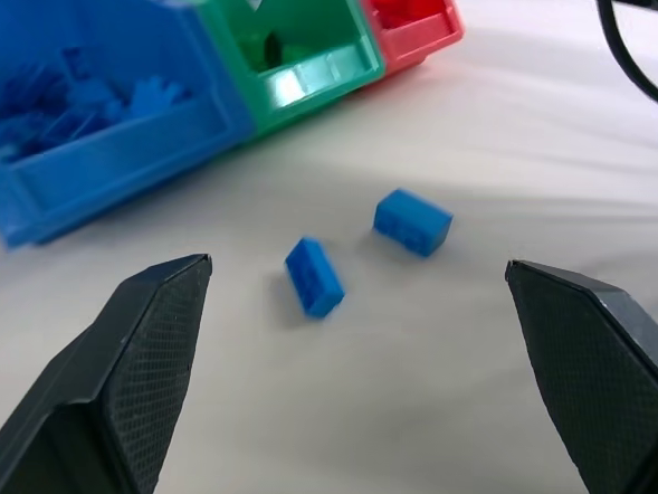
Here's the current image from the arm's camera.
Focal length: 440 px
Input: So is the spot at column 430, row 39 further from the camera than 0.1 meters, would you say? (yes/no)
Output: yes
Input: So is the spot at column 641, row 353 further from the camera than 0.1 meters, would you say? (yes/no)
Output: no
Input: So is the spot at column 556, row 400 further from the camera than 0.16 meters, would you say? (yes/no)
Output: no
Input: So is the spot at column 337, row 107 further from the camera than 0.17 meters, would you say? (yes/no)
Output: yes
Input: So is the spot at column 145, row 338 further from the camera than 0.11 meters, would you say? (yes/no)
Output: no
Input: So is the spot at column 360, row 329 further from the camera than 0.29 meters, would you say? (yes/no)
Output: no
